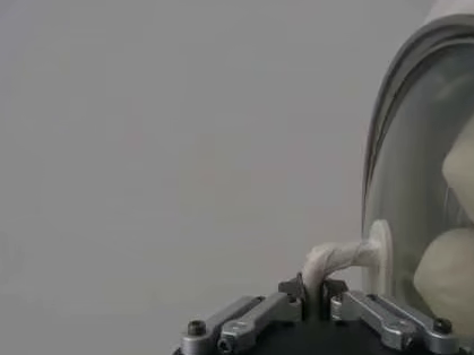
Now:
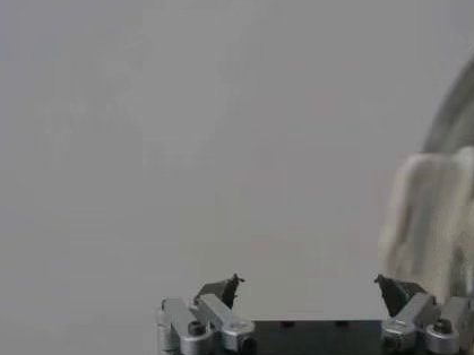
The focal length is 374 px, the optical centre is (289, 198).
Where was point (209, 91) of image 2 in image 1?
[112, 184]
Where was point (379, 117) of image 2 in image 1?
[303, 155]
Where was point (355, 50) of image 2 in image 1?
[256, 92]
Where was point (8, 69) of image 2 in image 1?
out of view
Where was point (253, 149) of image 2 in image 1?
[178, 232]
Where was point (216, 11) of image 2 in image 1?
[95, 97]
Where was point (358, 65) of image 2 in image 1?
[263, 107]
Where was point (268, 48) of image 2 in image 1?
[162, 119]
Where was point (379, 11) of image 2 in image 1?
[269, 43]
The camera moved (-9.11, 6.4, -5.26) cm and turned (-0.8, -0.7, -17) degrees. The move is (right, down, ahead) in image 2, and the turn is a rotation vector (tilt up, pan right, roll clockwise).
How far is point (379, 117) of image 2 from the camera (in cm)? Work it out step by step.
In image 1: (303, 155)
Lens distortion: small
Without the rotation = (303, 155) rotated by (0.8, 0.7, 17) degrees = (320, 156)
Parallax in x = 320 − 379 = -59 px
Pixels from centre = 320 − 289 = 31 px
Depth = (focal length × move right − pixels from centre × move ahead) ÷ parallax = (374 × (-9.11) − 31 × (-5.26)) ÷ (-59) = (-3407.14 − (-163.06)) ÷ (-59) = -3244.08 ÷ (-59) = 55.0 cm
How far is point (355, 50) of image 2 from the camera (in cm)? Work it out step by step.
In image 1: (256, 92)
Lens distortion: small
Without the rotation = (256, 92) rotated by (0.8, 0.7, 17) degrees = (294, 82)
Parallax in x = 294 − 355 = -61 px
Pixels from centre = 294 − 289 = 5 px
Depth = (focal length × move right − pixels from centre × move ahead) ÷ parallax = (374 × (-9.11) − 5 × (-5.26)) ÷ (-61) = (-3407.14 − (-26.3)) ÷ (-61) = -3380.84 ÷ (-61) = 55.4 cm
